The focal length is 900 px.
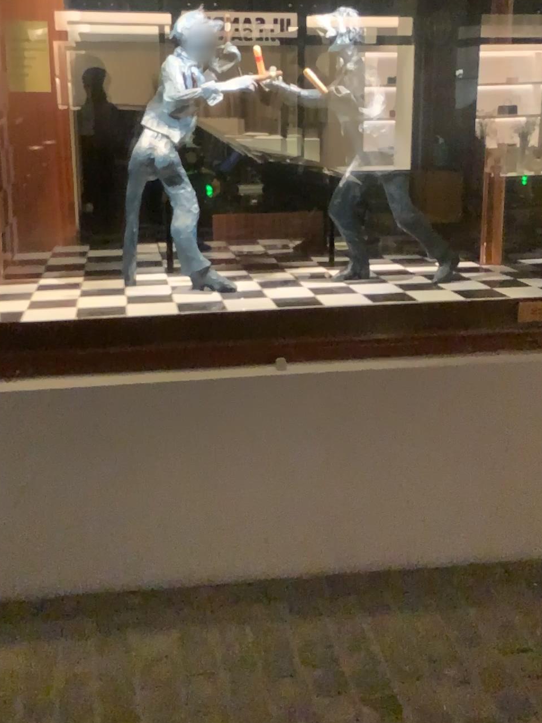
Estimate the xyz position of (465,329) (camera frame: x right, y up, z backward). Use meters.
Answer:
(0.61, 0.10, -2.83)

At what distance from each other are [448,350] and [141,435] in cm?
96

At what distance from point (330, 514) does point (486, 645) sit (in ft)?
1.88

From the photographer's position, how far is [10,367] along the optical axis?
256 centimetres

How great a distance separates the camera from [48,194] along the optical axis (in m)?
2.49

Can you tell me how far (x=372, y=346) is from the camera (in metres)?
2.75

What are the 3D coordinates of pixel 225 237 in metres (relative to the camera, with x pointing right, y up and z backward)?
(-0.19, 0.52, -3.71)

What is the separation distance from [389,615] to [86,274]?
1459mm

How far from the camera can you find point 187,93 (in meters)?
2.53

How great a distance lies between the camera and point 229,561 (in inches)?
108

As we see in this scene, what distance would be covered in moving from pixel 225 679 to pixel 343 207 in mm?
1532

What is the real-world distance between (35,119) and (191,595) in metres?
1.43

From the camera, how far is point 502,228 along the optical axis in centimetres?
477

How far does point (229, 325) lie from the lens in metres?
2.70

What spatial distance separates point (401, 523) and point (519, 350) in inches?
25.3

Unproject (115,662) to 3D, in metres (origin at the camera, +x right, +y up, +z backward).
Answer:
(-0.40, -0.77, -2.38)

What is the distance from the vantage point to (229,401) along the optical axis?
2606 millimetres

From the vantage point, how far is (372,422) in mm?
2704
